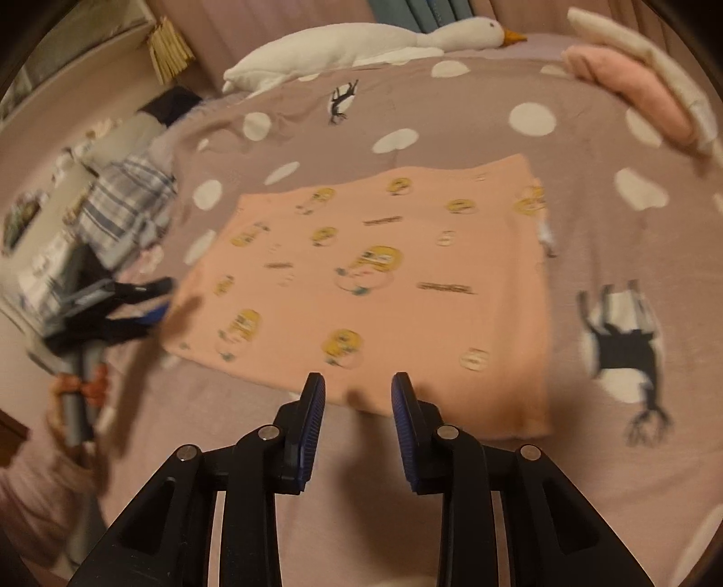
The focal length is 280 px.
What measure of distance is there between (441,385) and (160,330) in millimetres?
317

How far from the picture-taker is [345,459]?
133mm

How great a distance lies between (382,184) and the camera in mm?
270

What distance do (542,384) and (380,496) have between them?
0.322 ft

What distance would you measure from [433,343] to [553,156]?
255mm

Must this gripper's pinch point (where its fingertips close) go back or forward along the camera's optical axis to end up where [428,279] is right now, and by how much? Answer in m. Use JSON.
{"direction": "forward", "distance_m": 0.051}

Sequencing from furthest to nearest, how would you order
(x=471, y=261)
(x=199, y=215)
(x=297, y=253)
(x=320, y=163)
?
(x=199, y=215) > (x=320, y=163) > (x=297, y=253) > (x=471, y=261)

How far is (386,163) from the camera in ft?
1.013

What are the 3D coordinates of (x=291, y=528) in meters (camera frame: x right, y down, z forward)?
(-0.039, 0.121, 0.116)

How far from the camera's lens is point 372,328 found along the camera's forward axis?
0.577 ft

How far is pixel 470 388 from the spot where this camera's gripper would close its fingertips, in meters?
0.055

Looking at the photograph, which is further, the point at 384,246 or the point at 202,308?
the point at 202,308

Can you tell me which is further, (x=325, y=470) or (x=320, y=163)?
(x=320, y=163)

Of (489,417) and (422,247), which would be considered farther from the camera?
(422,247)

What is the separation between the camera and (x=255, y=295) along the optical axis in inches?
9.28

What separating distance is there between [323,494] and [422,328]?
11.0 cm

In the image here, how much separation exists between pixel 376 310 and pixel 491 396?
9.1 cm

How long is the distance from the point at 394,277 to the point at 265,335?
0.354 feet

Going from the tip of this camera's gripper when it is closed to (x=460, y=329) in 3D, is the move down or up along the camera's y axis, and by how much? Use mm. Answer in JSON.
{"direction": "up", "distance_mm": 25}

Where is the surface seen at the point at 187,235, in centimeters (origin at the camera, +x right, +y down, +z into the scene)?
(-32.8, -14.2, 44.0)

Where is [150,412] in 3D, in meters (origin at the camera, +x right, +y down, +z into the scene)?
(-0.211, 0.103, 0.208)

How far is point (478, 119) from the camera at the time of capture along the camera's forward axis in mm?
289

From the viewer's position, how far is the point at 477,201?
205mm

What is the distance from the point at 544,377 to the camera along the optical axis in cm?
11.6

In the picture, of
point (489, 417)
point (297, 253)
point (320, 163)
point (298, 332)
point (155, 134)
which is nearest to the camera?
point (489, 417)

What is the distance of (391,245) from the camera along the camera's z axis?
0.689 feet

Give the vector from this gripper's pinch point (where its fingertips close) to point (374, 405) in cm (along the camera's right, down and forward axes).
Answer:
(0.6, 1.5, 1.6)
